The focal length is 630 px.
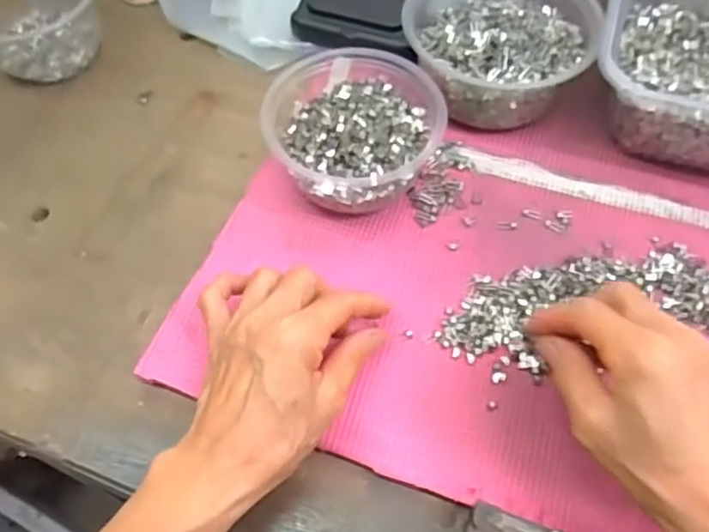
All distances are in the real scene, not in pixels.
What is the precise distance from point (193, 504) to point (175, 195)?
0.236m

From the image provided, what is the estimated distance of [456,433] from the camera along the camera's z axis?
353 mm

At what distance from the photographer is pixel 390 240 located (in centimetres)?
42.0

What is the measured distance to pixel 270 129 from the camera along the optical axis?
1.302ft

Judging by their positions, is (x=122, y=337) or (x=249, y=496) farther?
(x=122, y=337)

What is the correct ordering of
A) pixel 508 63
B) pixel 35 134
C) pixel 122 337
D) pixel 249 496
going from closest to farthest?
pixel 249 496
pixel 122 337
pixel 508 63
pixel 35 134

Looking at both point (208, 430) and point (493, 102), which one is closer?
point (208, 430)

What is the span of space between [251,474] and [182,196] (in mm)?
229

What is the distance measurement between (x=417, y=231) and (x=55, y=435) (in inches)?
10.08

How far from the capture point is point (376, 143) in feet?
1.333

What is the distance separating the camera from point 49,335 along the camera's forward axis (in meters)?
0.395

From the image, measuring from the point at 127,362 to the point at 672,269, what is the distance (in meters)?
0.348

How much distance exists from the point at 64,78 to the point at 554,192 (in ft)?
1.307

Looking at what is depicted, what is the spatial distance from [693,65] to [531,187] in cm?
15.9

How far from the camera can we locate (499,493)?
335 mm

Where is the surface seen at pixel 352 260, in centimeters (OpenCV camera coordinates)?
(-0.1, -0.4, 41.0)

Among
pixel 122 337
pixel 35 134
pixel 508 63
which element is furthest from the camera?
pixel 35 134

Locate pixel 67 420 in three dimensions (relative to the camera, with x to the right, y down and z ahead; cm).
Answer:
(-17.0, 9.2, 37.1)

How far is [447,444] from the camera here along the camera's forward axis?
1.150 ft

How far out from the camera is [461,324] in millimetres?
383

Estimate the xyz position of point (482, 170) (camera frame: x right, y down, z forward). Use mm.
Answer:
(92, -69, 448)

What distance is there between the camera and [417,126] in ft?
1.370

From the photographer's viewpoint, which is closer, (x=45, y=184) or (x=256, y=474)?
(x=256, y=474)
